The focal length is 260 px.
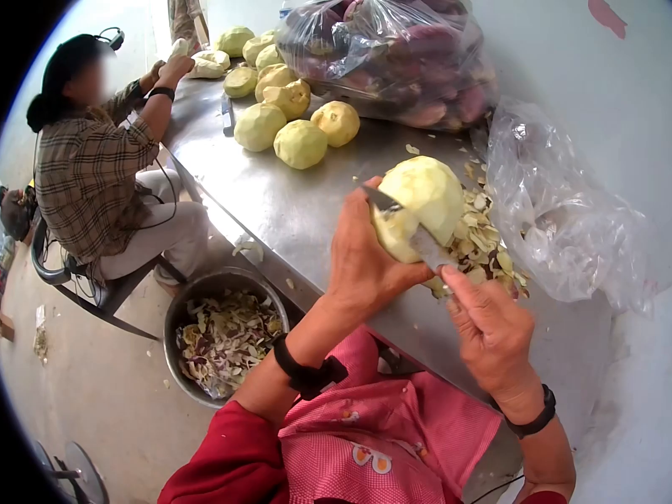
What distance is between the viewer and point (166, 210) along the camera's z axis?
654mm

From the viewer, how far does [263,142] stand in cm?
40.2

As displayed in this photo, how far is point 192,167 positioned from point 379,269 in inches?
16.36

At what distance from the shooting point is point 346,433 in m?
0.341

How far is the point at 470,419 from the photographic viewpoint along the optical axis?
369mm

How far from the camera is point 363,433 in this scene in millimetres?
353

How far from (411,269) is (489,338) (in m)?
0.100

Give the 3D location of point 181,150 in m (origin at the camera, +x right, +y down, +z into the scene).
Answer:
(-0.341, -0.215, 0.455)

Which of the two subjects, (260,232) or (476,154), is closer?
(260,232)

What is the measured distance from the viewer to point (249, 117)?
0.382m

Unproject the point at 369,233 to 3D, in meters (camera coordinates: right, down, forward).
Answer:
(0.031, -0.017, 0.236)

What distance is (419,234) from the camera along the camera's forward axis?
0.691 ft

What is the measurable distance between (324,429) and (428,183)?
386 millimetres

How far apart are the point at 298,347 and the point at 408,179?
20.2cm

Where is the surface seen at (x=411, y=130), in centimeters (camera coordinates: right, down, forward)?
(16.7, -28.3, 53.4)

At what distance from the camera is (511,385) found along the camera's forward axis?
16.9 cm

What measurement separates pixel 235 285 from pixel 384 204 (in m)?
1.111

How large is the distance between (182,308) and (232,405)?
943 millimetres

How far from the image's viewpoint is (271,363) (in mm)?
270
